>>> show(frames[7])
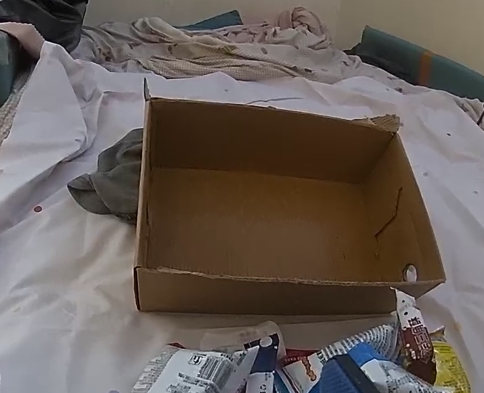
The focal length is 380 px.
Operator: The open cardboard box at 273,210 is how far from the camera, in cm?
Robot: about 43.6 cm
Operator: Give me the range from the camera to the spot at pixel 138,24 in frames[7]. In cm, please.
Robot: about 141.7 cm
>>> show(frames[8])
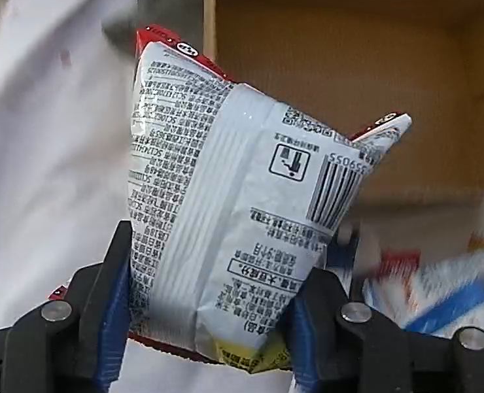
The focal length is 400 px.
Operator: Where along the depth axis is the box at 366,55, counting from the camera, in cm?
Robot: about 35.2 cm
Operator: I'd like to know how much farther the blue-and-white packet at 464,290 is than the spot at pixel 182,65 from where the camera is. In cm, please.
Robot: about 12.0 cm
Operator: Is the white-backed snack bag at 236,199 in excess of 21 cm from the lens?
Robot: nope
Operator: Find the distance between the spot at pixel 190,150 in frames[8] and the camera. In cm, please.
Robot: about 9.4 cm
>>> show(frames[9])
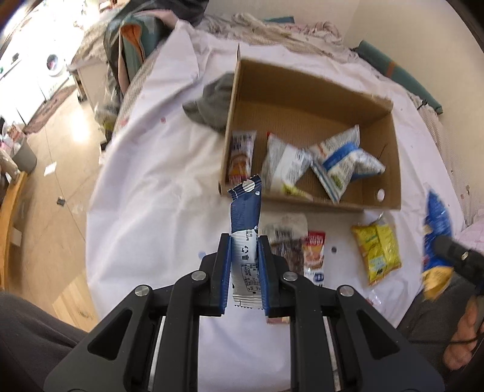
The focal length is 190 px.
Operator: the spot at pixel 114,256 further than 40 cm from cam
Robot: nope
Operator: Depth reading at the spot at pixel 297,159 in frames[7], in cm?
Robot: about 44.5 cm
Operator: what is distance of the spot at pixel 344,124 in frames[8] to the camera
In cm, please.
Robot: about 34.1 cm
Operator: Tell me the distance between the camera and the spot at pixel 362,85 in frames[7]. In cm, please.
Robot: about 108.7 cm
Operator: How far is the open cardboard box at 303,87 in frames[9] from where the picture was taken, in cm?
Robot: about 25.0 cm
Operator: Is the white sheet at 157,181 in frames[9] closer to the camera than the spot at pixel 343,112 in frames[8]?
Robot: yep
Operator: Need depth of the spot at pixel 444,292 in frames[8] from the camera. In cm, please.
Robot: about 22.7 cm
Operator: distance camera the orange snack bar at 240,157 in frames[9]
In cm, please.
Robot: about 27.1 cm
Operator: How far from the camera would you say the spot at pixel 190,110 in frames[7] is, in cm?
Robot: about 37.3 cm
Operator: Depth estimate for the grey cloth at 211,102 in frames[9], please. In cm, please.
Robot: about 32.9 cm
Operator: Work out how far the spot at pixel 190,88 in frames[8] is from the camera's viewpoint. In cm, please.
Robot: about 9.5 cm
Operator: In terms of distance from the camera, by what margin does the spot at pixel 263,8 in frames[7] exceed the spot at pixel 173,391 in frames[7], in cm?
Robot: about 159.0 cm
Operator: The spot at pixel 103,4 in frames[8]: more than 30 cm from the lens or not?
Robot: yep
